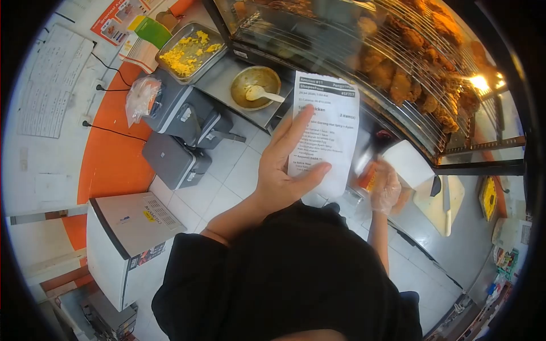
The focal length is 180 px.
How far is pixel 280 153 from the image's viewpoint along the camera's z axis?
192 millimetres

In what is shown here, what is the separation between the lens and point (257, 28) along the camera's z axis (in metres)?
0.45

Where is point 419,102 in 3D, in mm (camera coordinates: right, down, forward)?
(443, -206, 344)

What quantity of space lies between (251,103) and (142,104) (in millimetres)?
536

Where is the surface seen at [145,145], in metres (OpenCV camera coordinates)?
(-1.074, -0.230, 1.222)

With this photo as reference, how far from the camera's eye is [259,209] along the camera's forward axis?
9.50 inches

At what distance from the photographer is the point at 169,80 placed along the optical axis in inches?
28.58

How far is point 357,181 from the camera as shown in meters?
0.57

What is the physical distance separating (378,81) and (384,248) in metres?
0.45

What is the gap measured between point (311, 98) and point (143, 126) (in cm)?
146.3

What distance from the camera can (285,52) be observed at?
19.47 inches

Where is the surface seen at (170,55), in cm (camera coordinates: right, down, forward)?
(-51.9, -60.9, 65.2)

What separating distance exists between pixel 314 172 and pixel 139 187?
1.80 m

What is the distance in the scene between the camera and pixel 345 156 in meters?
0.20

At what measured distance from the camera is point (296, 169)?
0.718 ft

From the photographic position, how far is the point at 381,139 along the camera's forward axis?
485 millimetres
